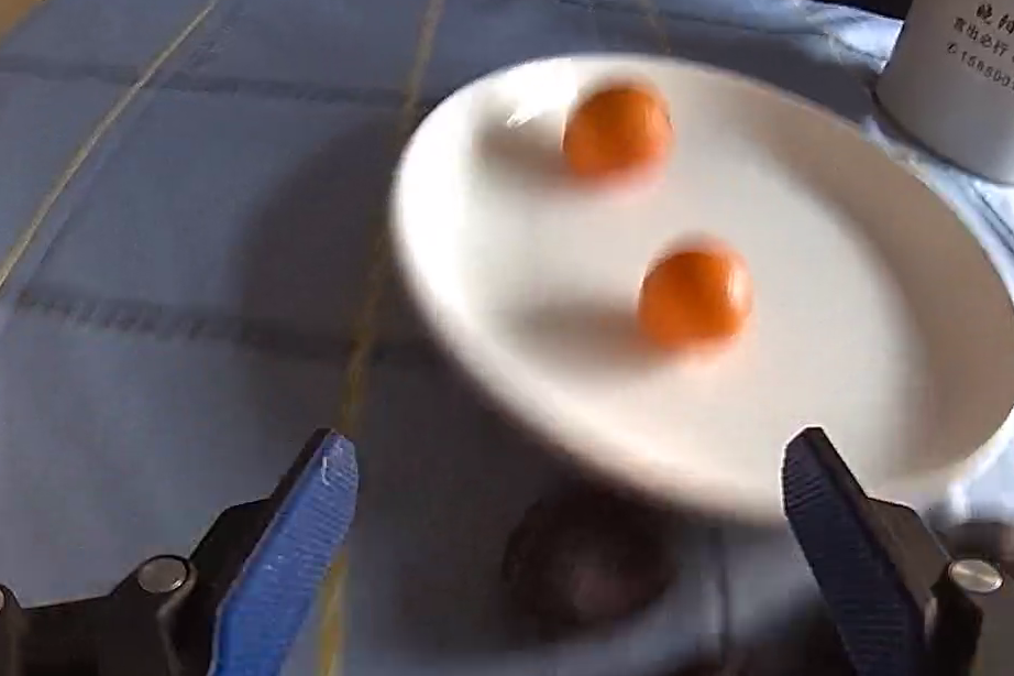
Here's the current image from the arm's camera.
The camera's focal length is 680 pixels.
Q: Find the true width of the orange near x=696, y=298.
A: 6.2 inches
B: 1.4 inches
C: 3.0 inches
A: B
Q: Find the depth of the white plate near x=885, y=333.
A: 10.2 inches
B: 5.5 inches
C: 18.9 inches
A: A
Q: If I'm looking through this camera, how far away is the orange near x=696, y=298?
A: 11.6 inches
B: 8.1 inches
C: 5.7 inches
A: B
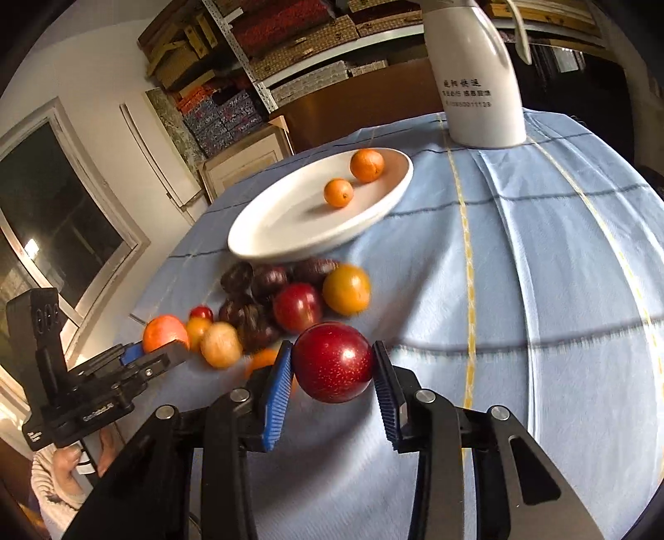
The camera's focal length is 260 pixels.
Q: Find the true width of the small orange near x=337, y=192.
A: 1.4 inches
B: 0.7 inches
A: A
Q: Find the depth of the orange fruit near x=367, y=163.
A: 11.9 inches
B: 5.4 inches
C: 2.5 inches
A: A
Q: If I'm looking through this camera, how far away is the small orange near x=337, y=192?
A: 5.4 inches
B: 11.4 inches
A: B
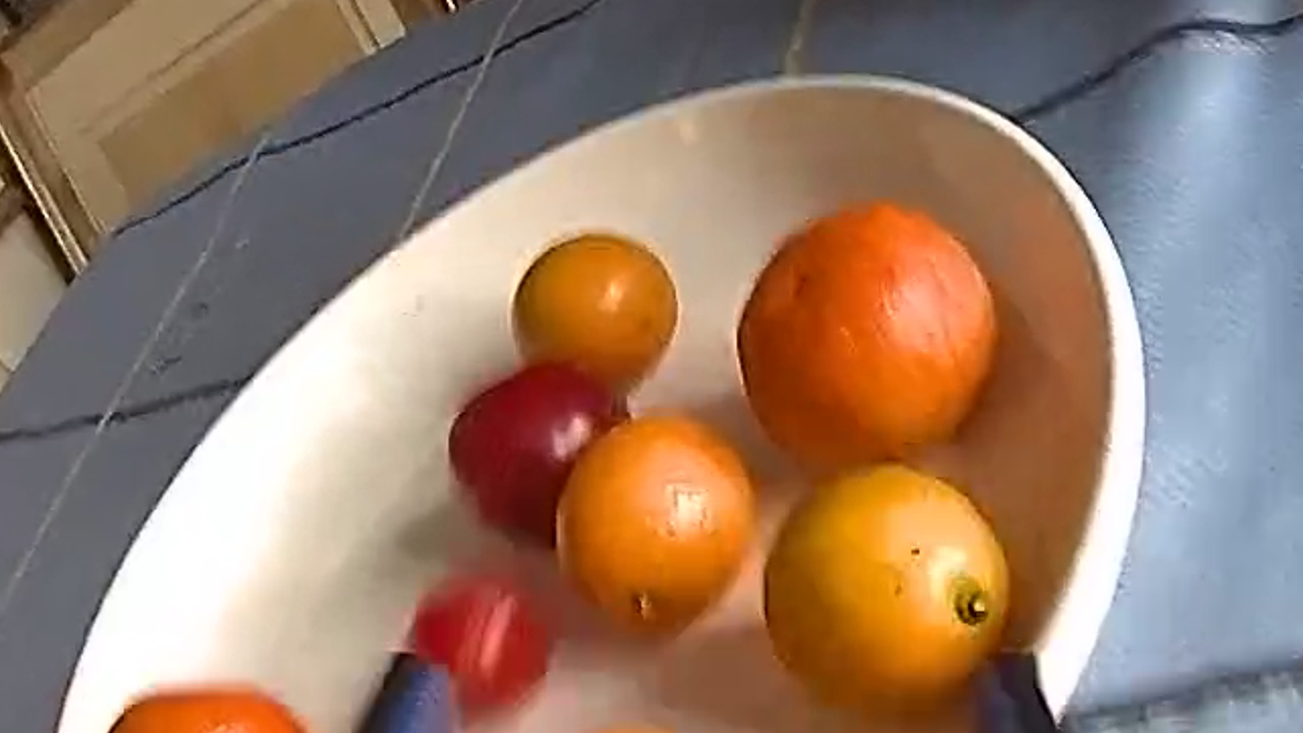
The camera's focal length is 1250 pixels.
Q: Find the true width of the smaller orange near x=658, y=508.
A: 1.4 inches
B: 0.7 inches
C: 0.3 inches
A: A
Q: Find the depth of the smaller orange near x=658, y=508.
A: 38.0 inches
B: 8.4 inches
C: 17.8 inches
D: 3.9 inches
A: B
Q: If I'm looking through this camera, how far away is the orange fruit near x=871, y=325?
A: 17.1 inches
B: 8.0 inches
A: B
